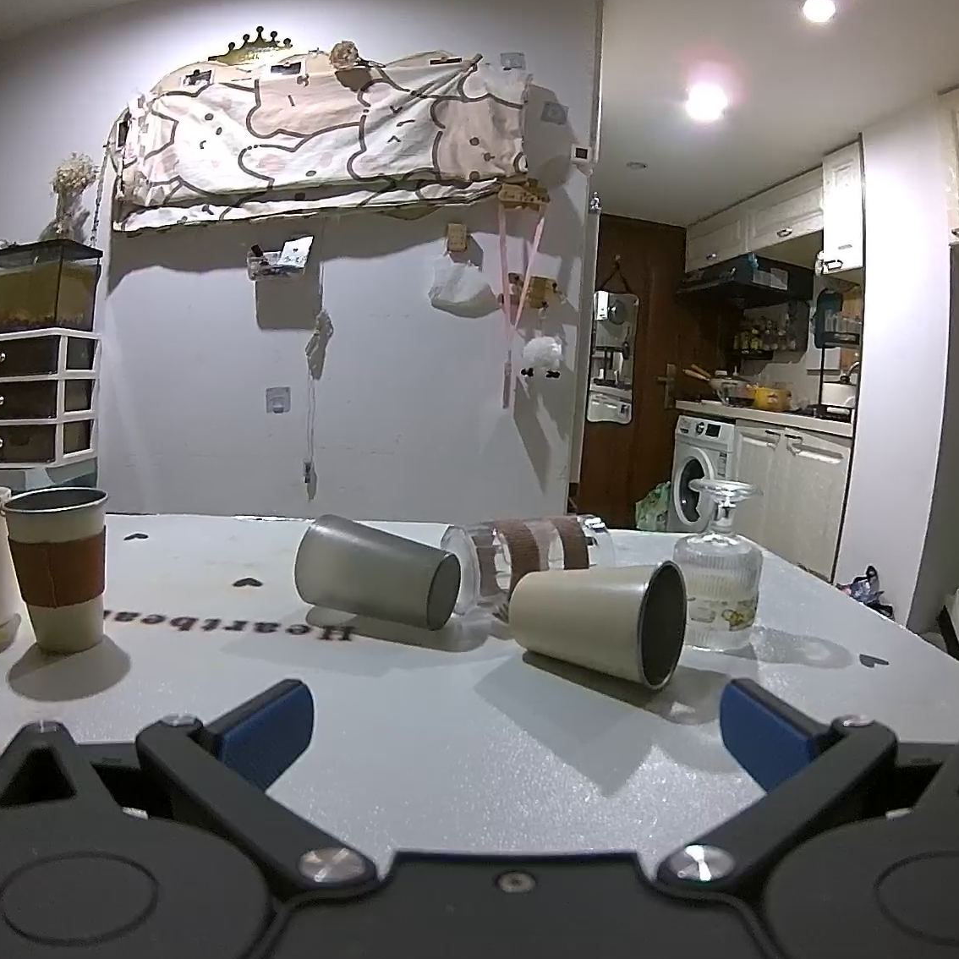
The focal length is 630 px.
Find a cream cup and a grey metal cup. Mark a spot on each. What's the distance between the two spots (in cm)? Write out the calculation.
Cream cup: pixel (598, 623), depth ≈ 36.8 cm
Grey metal cup: pixel (378, 572), depth ≈ 44.4 cm
Offset in the image plane ≈ 15.1 cm
Depth offset = 44.4 - 36.8 = 7.6 cm
Straight-line distance = √(offset in the image plane² + depth offset²) = √(15.1² + 7.6²) = 16.9 cm
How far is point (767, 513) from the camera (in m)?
2.35
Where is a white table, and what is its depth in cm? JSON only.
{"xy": [424, 754], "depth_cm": 29.6}
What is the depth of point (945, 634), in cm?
147.4
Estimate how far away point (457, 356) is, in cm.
128.6
